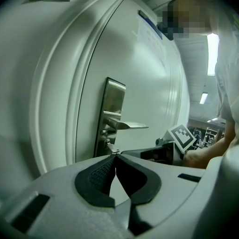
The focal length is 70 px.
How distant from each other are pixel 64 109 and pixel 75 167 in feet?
0.43

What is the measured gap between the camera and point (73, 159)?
6.81 inches

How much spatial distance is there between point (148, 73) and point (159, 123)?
13.08 inches

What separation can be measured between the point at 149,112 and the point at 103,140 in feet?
0.87

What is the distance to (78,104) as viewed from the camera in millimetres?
155

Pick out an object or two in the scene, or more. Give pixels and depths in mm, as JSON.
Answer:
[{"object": "lever handle", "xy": [128, 125], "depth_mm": 182}, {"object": "steel lock plate", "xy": [111, 112], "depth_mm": 209}, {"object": "white door", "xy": [148, 79], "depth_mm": 297}, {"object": "key", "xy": [110, 145], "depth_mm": 224}]

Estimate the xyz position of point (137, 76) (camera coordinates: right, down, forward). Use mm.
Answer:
(77, -171, 256)

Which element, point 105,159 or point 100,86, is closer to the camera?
point 105,159

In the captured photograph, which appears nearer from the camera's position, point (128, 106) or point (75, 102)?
point (75, 102)

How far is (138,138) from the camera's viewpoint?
0.35 meters

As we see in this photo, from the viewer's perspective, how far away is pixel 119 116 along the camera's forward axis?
22.6cm

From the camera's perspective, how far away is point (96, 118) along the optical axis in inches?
7.62

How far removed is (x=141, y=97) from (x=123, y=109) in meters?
0.11

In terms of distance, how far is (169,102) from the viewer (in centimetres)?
52.4

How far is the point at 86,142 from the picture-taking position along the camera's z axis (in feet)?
0.62

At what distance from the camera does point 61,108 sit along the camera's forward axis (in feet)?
0.41

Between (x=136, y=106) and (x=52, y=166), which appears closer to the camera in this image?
(x=52, y=166)

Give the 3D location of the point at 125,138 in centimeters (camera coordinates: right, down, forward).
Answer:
(2.7, 8.0, 28.6)
